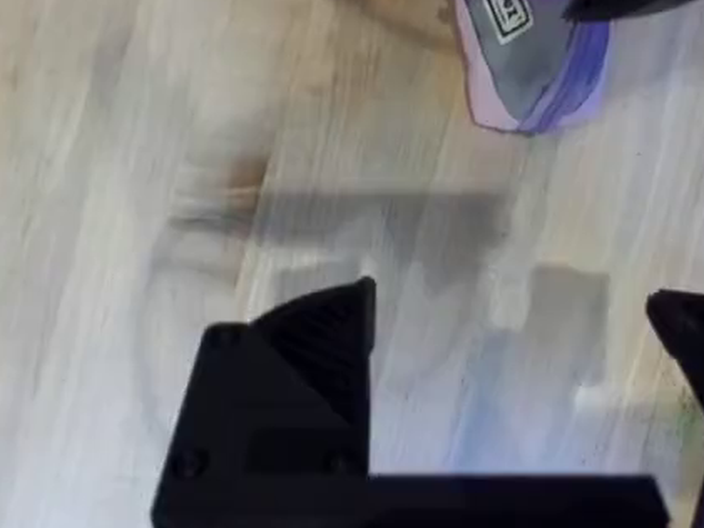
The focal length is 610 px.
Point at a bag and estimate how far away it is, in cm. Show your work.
Location: (535, 52)
Endpoints: (463, 50), (607, 29)
Apparent size = √((607 - 463)² + (50 - 29)²) = 146 px
Physical size ≈ 7.3 cm
Distance = focal length · physical size / apparent size = 610 · 7.3 / 146 = 30.5 cm
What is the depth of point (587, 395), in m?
0.35
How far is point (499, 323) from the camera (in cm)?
34.6
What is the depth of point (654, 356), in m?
0.35
